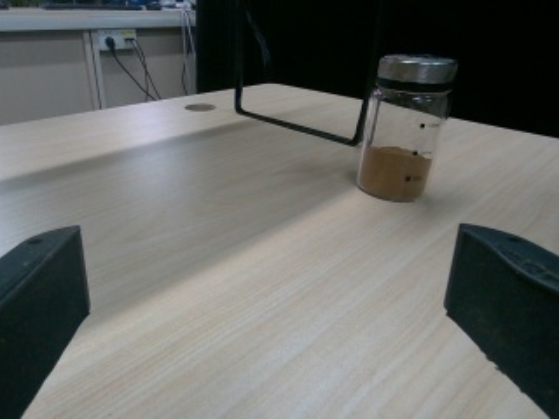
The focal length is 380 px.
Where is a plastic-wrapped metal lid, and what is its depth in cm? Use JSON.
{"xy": [406, 68], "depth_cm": 27.1}
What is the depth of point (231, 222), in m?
0.28
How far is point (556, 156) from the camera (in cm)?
42.0
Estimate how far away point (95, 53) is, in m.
1.59
